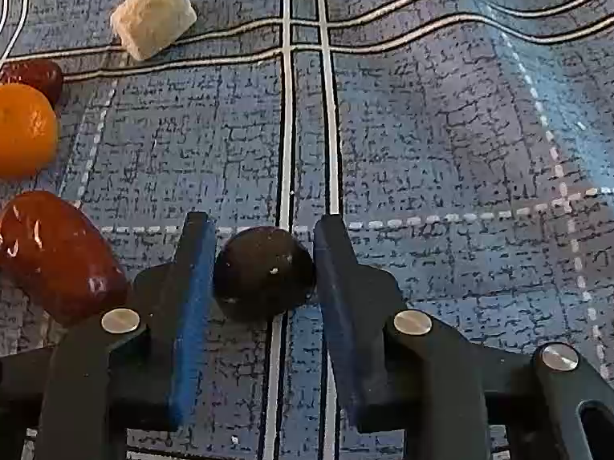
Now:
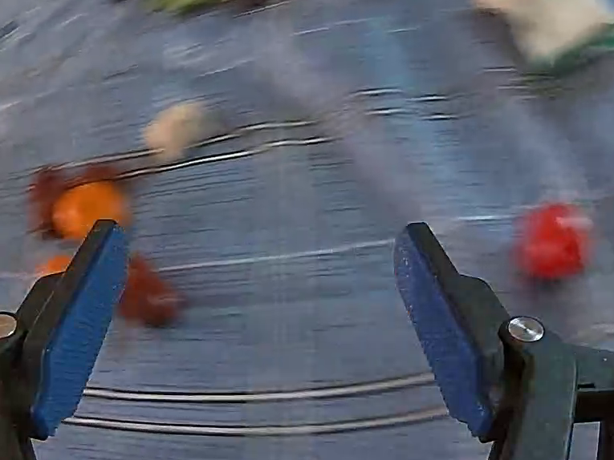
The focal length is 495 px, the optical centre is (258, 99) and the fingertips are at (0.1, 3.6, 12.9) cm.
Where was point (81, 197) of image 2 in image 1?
out of view
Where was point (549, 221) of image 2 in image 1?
out of view
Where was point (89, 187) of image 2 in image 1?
[11, 89]
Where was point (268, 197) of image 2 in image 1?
[279, 126]
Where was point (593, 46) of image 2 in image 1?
out of view
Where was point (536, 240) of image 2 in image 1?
out of view
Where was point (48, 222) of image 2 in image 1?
out of view
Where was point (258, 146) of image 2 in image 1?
[267, 49]
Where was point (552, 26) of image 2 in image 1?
out of view
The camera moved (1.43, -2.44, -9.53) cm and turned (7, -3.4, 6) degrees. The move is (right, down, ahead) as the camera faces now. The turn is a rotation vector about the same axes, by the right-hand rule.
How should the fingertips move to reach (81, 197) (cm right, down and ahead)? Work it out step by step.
Same point in image 1: out of view, so can't triangulate
Estimated depth ≈ 26.2 cm
Right of the camera ≈ -10.0 cm
Down from the camera ≈ 5.5 cm
Offset = (right, down, depth) - fingertips = (-10.0, 5.5, 26.2) - (0.1, 3.6, 12.9) = (-10.1, 1.9, 13.3) cm
Between the fingers? no
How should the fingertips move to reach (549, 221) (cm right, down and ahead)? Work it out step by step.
Same point in image 1: out of view, so can't triangulate
Estimated depth ≈ 17.4 cm
Right of the camera ≈ 12.0 cm
Down from the camera ≈ 5.1 cm
Offset = (right, down, depth) - fingertips = (12.0, 5.1, 17.4) - (0.1, 3.6, 12.9) = (11.9, 1.5, 4.5) cm
Between the fingers? no
